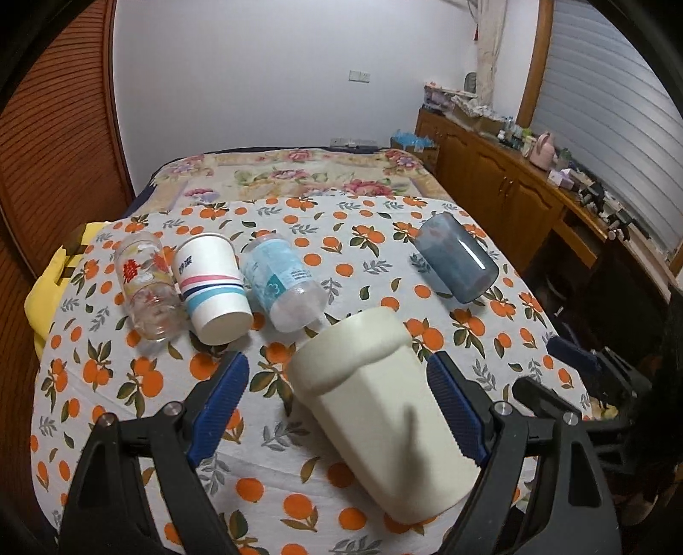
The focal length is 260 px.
Looking at the spot at pixel (x=115, y=319) and the spot at pixel (x=371, y=414), the one further back is the spot at pixel (x=115, y=319).
The camera sees the spot at pixel (x=303, y=100) at a depth of 65.2 in.
The spot at pixel (x=240, y=165) has a depth from the camera of 42.3 in.
The distance from the camera to the spot at pixel (x=174, y=369) is 7.6 in.
From the viewpoint of this photo, the spot at pixel (x=271, y=149) is 48.6 in away.
